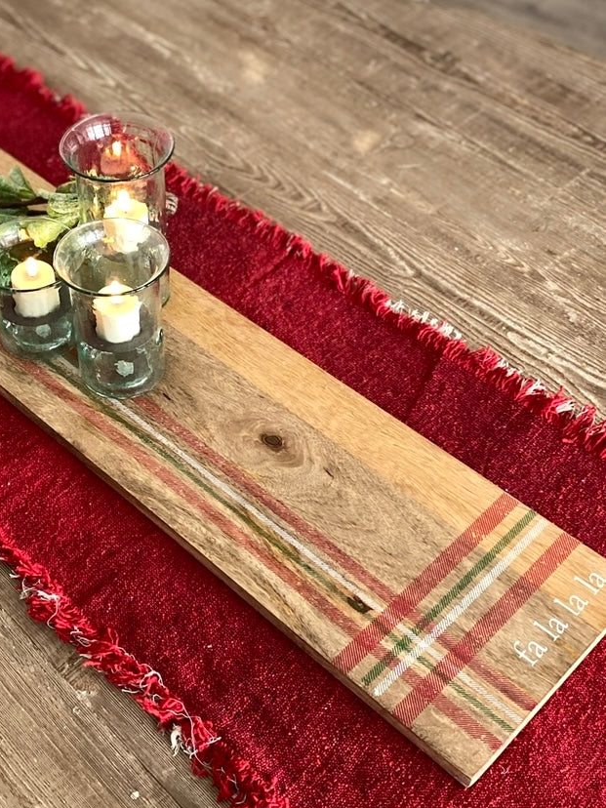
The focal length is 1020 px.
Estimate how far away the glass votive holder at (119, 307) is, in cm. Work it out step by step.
Edges: (111, 218), (111, 396)
True size ≈ 17.9 cm
Apparent size = 396 - 218 = 178 px
Distance = focal length * true size / apparent size = 1020 * 17.9 / 178 = 102.6 cm
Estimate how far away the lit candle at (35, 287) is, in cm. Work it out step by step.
Edges: (32, 256), (32, 318)
True size ≈ 6.3 cm
Apparent size = 318 - 256 = 62 px
Distance = focal length * true size / apparent size = 1020 * 6.3 / 62 = 103.6 cm
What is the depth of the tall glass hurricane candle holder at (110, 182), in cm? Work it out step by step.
Edges: (115, 114), (115, 218)
True size ≈ 11.2 cm
Apparent size = 218 - 114 = 104 px
Distance = focal length * true size / apparent size = 1020 * 11.2 / 104 = 109.8 cm
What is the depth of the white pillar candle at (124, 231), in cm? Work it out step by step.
Edges: (126, 190), (126, 254)
True size ≈ 6.4 cm
Apparent size = 254 - 190 = 64 px
Distance = focal length * true size / apparent size = 1020 * 6.4 / 64 = 102.0 cm
